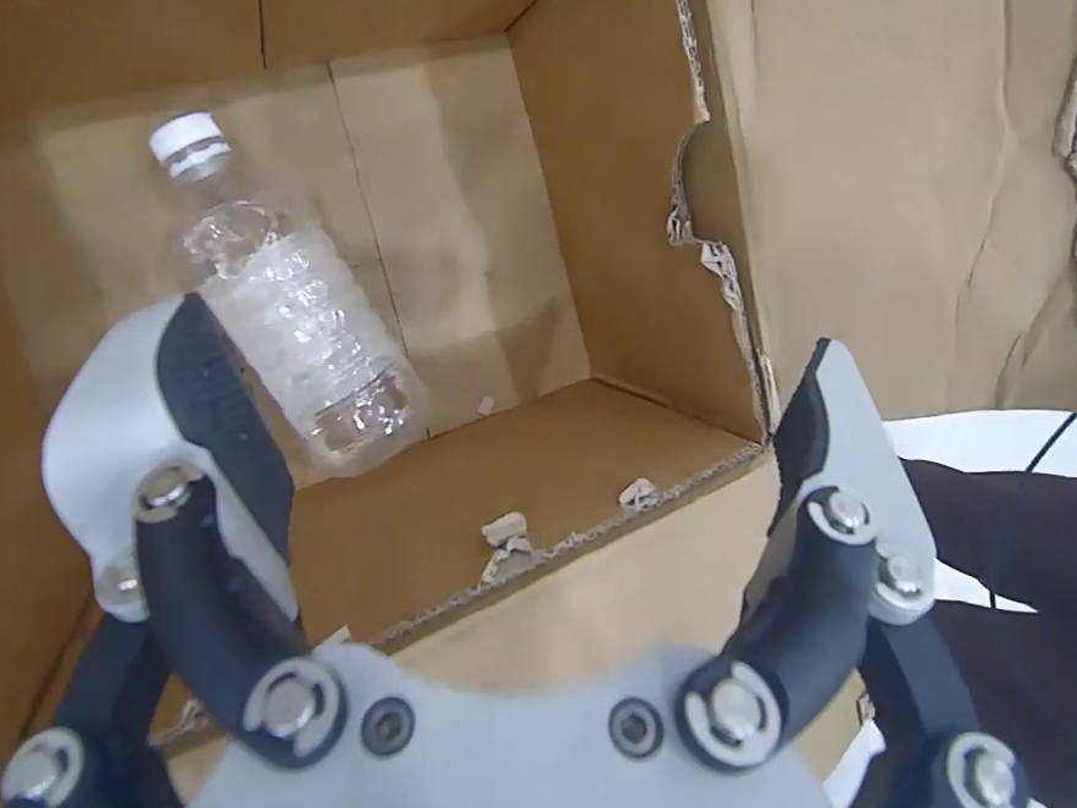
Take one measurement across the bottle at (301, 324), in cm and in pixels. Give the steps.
True size ≈ 18.9 cm
Opposite edges: (174, 119), (384, 458)
Size in the image = √((384 − 174)² + (458 − 119)²) = 399 px
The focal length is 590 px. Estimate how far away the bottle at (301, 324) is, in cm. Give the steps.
Depth = focal length × true size / size in the image = 590 × 18.9 / 399 = 27.9 cm
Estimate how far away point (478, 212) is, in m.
0.356
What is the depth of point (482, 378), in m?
0.364
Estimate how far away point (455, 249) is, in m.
0.352
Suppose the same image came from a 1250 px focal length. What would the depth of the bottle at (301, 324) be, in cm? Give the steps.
Depth = focal length × true size / size in the image = 1250 × 18.9 / 399 = 59.2 cm
